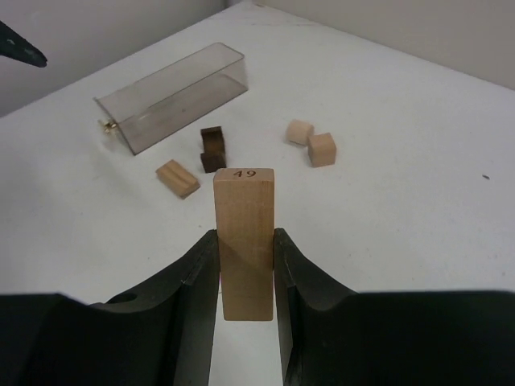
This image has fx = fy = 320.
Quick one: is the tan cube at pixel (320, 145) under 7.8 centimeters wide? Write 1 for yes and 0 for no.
1
